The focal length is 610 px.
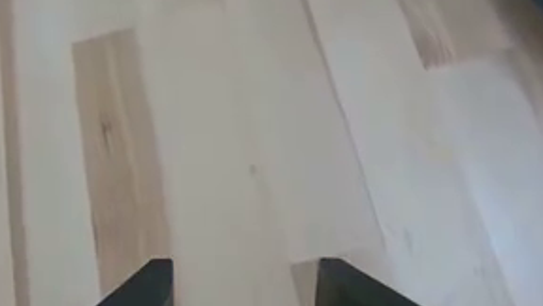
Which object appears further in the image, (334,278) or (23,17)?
(23,17)

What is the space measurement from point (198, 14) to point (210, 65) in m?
0.034

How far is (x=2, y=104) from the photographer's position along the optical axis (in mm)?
327

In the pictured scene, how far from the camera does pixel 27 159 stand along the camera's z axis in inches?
12.32

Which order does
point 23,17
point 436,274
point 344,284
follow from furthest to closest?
1. point 23,17
2. point 436,274
3. point 344,284

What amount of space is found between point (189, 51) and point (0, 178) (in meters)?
0.122

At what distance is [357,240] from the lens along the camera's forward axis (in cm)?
28.7

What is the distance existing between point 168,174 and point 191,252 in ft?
0.137

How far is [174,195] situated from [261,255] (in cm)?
5.3

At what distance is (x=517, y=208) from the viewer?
0.288m

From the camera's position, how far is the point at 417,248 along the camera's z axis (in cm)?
28.4

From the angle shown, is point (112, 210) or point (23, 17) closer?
point (112, 210)

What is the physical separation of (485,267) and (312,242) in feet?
0.246

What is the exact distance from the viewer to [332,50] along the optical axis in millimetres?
324

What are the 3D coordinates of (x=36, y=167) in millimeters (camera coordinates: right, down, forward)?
(-124, 7, 311)

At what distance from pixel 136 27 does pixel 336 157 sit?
5.27 inches

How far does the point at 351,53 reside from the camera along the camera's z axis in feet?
1.059

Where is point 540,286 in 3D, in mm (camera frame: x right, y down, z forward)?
(112, 57, 275)

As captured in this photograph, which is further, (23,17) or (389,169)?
(23,17)

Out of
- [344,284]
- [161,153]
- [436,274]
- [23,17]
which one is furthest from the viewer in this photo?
[23,17]

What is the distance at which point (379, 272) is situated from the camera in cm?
28.1

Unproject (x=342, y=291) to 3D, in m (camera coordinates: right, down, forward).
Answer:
(0.010, 0.020, 0.092)

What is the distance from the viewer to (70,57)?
33.5 centimetres
